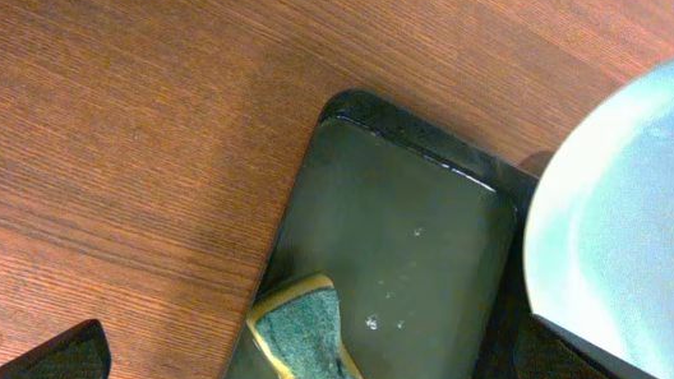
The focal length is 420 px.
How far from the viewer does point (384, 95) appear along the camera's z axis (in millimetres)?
296

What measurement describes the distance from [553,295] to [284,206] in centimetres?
15.7

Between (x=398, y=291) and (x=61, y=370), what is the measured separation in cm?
23.6

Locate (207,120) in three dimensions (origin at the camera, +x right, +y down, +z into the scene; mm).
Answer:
(-80, -43, 253)

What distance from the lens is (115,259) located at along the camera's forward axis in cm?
23.0

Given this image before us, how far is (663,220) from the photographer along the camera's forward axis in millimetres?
179

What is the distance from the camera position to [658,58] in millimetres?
395

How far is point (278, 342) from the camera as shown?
0.23 metres

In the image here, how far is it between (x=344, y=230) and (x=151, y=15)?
0.18 m

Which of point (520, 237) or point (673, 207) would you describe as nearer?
point (673, 207)

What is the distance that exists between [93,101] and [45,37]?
0.04 m

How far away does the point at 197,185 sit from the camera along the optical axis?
0.25 meters

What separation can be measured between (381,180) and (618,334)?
154mm

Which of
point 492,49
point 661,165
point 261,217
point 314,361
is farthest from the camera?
point 492,49

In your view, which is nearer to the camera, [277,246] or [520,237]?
[277,246]

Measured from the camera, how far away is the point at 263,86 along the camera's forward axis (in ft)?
0.88

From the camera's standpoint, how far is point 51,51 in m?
0.23

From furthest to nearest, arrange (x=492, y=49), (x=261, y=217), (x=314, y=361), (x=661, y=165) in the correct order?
(x=492, y=49) → (x=261, y=217) → (x=314, y=361) → (x=661, y=165)

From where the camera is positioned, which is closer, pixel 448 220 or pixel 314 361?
pixel 314 361

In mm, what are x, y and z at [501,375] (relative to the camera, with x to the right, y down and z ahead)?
(111, 126, 284)

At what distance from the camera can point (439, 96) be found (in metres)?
0.31

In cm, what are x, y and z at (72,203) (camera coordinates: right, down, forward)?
(-14.9, 0.8, 22.5)

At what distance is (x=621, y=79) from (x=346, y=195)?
0.927ft
